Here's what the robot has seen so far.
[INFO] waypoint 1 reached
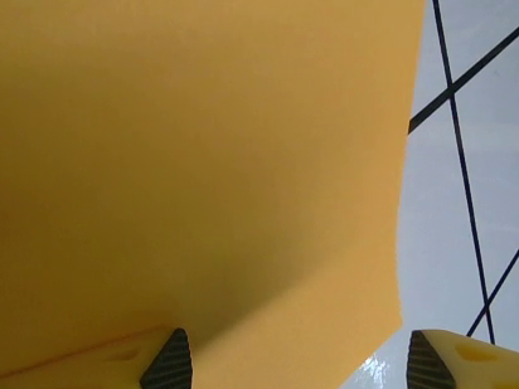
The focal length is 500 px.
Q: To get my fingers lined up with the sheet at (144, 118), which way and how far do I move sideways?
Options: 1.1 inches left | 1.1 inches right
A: 1.1 inches left
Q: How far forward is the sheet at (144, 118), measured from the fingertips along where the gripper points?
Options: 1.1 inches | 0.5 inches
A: 0.5 inches
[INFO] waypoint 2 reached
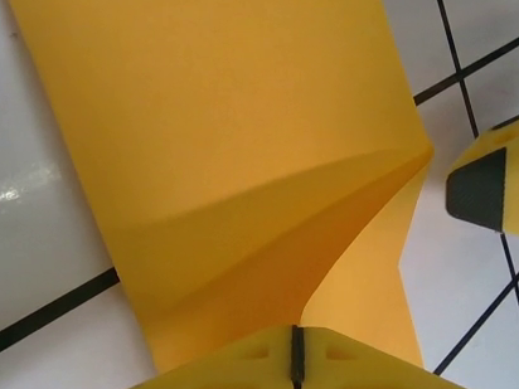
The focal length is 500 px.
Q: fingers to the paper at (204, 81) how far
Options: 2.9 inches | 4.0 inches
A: 2.9 inches
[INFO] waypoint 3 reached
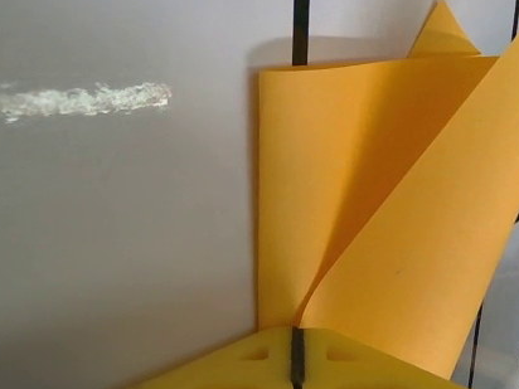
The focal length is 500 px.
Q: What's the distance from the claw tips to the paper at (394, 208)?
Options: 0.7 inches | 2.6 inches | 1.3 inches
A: 1.3 inches
